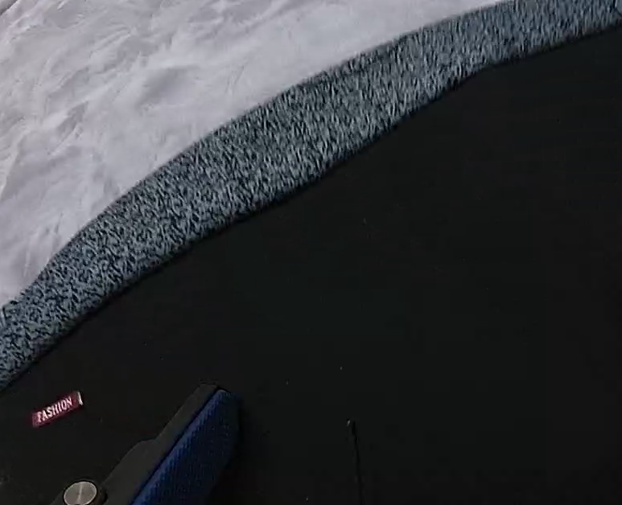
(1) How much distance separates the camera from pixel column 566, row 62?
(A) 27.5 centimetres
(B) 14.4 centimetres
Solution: B
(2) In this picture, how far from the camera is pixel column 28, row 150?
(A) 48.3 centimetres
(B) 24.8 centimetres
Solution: B
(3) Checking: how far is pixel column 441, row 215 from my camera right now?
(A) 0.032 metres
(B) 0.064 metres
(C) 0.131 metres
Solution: C
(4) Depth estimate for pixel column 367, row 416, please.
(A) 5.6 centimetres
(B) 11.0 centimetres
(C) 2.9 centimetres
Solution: B
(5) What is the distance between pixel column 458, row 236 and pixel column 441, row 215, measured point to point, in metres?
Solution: 0.008 metres
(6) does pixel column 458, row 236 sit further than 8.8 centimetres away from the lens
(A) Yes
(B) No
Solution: A
